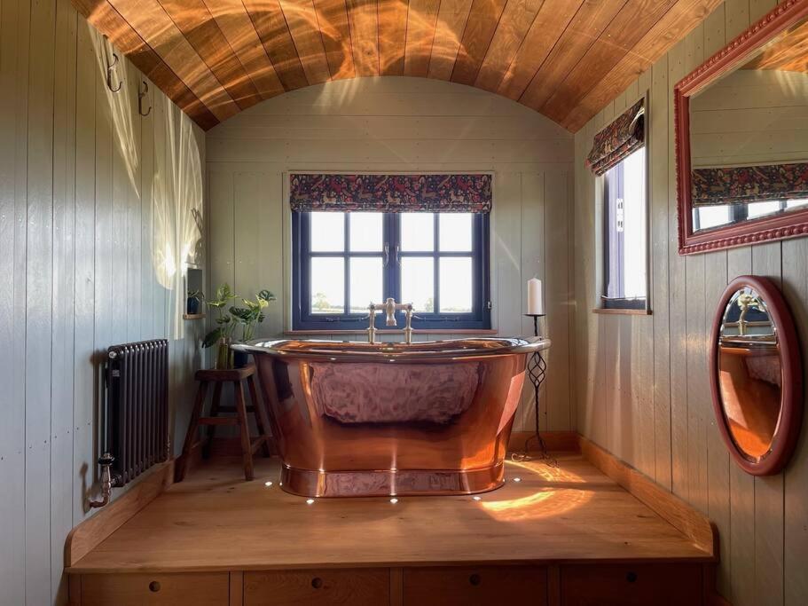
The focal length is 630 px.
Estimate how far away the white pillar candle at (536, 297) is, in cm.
339.5
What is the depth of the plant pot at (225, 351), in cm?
337.7
